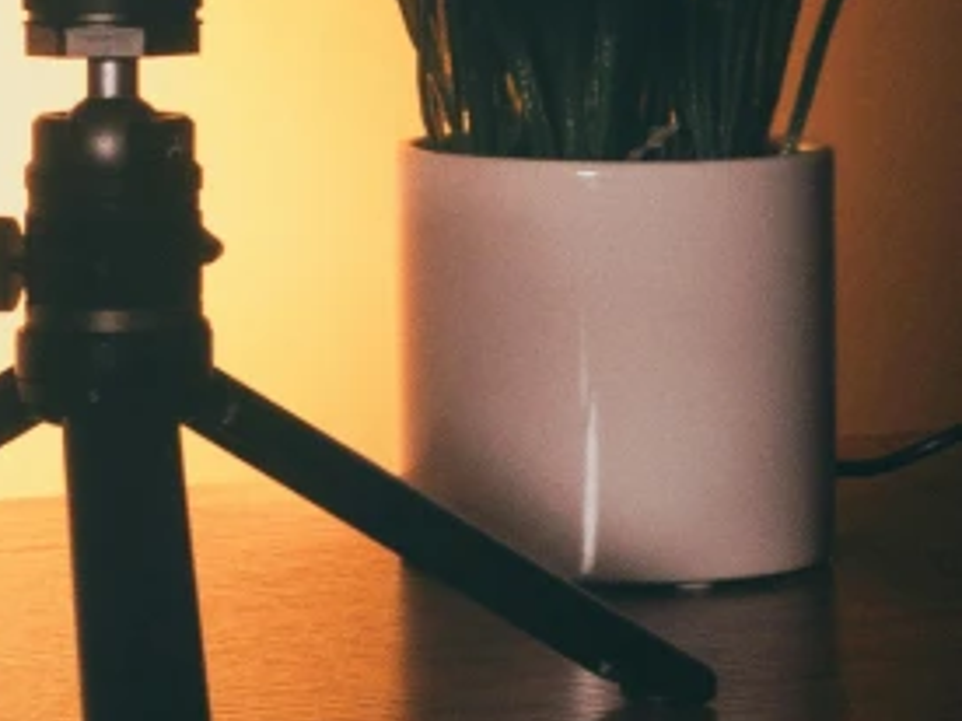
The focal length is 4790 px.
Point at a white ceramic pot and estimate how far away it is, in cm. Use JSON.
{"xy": [624, 358], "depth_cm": 92.2}
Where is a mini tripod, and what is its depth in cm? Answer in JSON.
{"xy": [127, 456], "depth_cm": 76.2}
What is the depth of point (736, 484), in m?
0.928
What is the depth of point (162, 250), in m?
0.769
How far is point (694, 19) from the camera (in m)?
0.948
